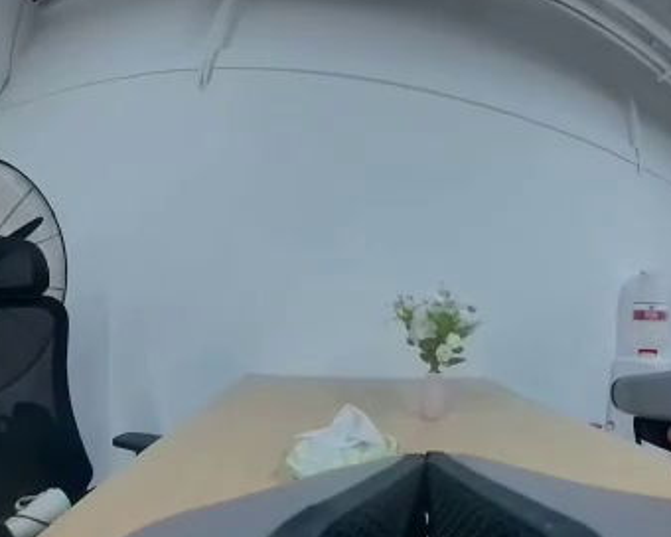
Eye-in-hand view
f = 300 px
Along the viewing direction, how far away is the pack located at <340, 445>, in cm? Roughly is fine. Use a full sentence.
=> In camera coordinates, the pack located at <340, 445> has a depth of 40 centimeters.
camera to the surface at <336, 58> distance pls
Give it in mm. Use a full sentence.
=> Measured from the camera, the surface at <336, 58> is 1380 millimeters away.
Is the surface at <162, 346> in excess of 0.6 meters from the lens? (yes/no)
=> Yes
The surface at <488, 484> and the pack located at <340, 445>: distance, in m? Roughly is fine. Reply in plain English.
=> Straight-line distance, the surface at <488, 484> to the pack located at <340, 445>: 0.39 meters.
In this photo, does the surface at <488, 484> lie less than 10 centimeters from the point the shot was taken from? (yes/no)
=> Yes
